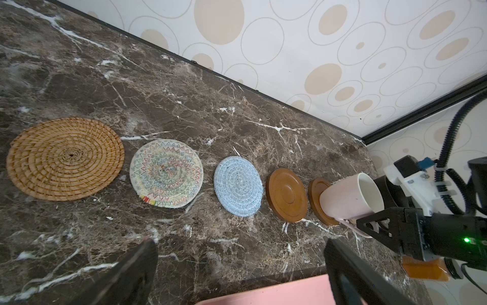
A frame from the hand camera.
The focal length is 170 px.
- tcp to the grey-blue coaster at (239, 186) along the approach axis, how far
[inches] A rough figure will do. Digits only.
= 8
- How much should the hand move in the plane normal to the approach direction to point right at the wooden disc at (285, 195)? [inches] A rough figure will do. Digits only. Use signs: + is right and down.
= 4, 6
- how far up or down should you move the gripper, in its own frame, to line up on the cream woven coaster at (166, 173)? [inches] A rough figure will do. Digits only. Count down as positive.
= 2
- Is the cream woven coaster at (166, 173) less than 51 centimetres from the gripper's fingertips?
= Yes.
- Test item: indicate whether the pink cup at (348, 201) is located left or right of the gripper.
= right
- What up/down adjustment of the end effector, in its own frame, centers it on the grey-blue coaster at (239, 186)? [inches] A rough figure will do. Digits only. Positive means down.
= 4
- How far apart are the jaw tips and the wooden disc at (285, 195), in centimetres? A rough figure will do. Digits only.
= 29
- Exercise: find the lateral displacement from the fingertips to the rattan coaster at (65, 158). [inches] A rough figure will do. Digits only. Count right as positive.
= -9
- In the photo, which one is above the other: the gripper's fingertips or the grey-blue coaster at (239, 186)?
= The grey-blue coaster at (239, 186).
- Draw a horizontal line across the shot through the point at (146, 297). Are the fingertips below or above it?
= Above.
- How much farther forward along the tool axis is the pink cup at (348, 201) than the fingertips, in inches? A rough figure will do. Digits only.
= 8
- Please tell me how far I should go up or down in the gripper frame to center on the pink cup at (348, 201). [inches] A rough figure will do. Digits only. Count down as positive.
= 6
